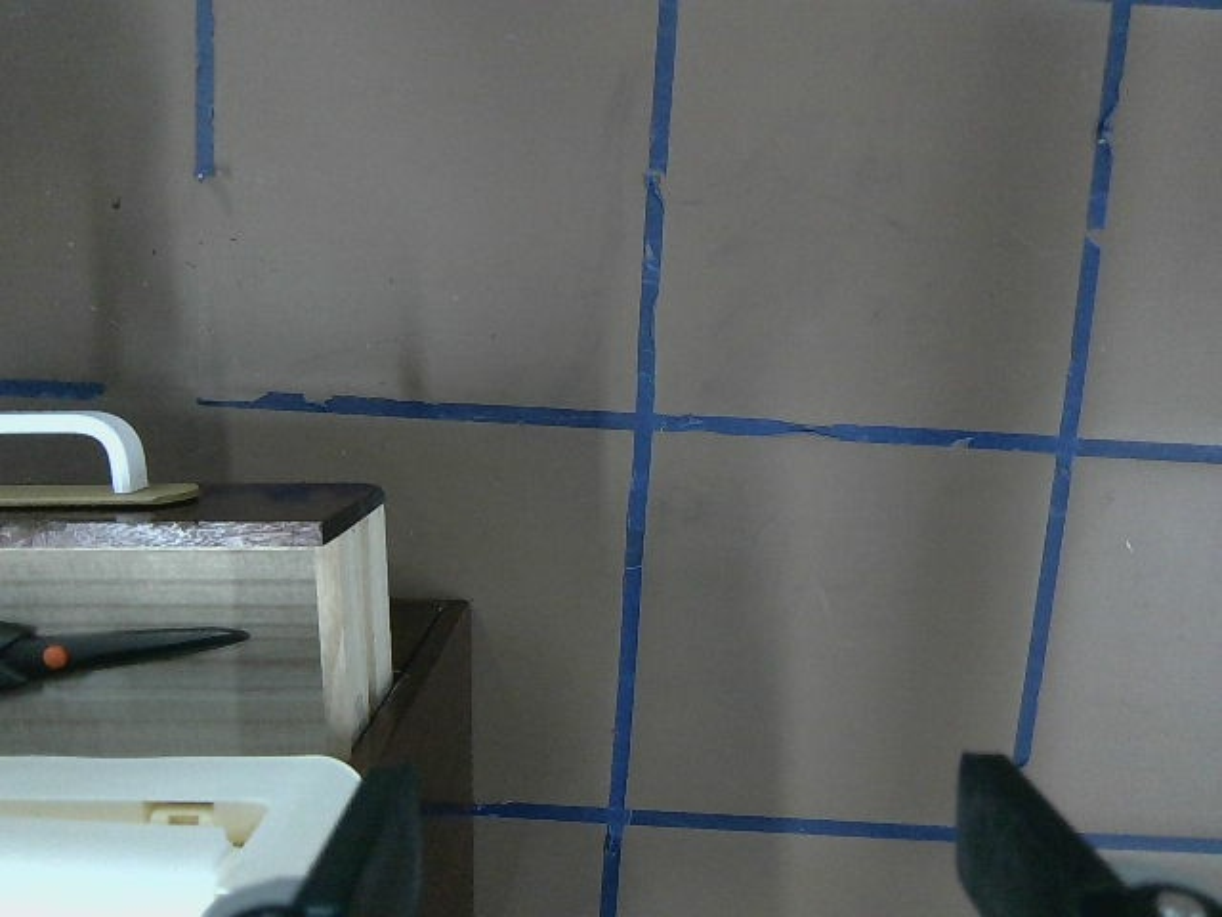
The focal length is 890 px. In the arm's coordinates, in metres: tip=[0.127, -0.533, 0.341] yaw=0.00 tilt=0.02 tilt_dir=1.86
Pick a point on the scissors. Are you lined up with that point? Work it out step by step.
Scissors: at (31, 658)
Going straight down, the gripper lands at: (641, 504)
Error right in the picture ≈ -0.236 m
Error up in the picture ≈ -0.030 m
Picture right, in the arm's axes = (cos(yaw), sin(yaw)) = (cos(0.00), sin(0.00)) = (1.000, 0.000)
Picture up, in the arm's axes = (-sin(yaw), cos(yaw)) = (0.000, 1.000)
Move = error right * picture right + error up * picture up = -0.236 * (1.000, 0.000) + (-0.030) * (0.000, 1.000) = (-0.236, -0.030) m
New position = tip + move = (0.127, -0.533) + (-0.236, -0.030) = (-0.109, -0.563) m
Length of the move = sqrt((-0.236)^2 + (-0.030)^2) = 0.238 m
Lined up (within 0.02 m)? 0.238 >= 0.02, so no
